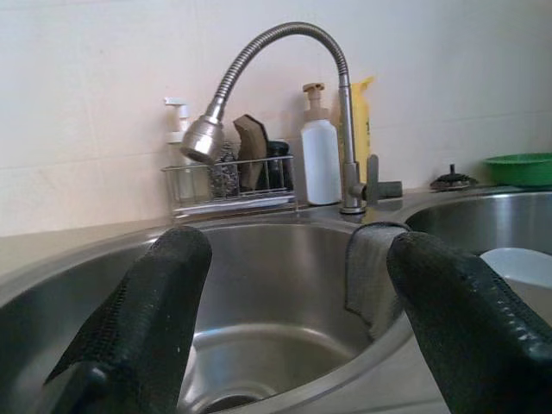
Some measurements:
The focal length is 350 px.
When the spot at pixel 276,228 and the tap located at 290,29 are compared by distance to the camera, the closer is the tap located at 290,29.
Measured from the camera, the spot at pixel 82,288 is 15.2in away.
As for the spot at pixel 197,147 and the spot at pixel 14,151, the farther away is the spot at pixel 14,151.
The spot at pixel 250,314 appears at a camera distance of 19.6in.
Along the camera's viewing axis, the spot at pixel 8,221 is 21.8in out.
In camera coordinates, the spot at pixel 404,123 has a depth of 23.6in.
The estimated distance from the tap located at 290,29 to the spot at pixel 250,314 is 14.7in.
